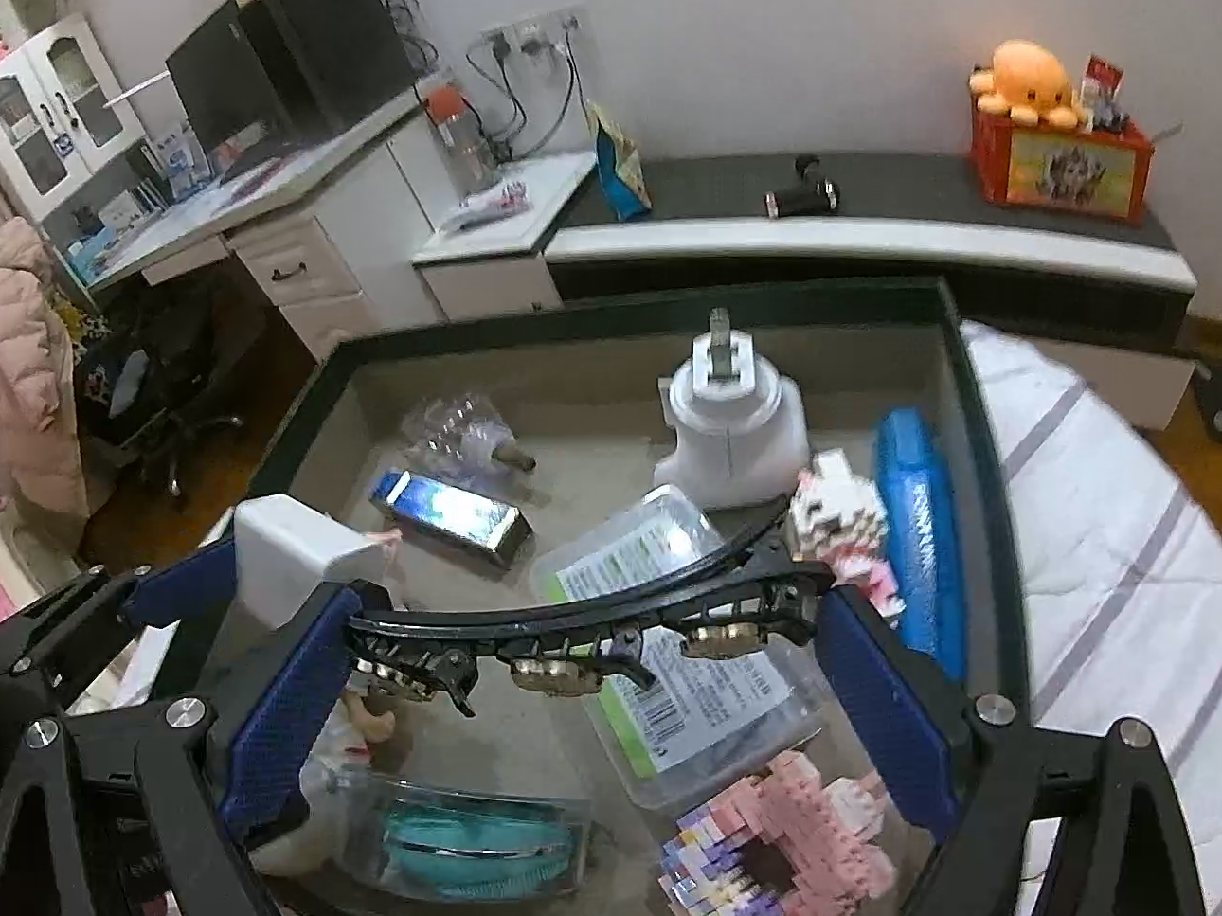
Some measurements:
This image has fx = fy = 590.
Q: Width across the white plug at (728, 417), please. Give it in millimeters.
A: 50
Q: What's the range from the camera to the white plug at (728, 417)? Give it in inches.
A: 7.1
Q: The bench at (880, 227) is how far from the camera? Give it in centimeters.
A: 78.2
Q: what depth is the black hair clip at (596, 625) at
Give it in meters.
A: 0.100
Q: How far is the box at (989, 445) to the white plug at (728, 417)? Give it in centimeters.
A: 8.1
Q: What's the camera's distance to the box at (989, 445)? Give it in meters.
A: 0.133
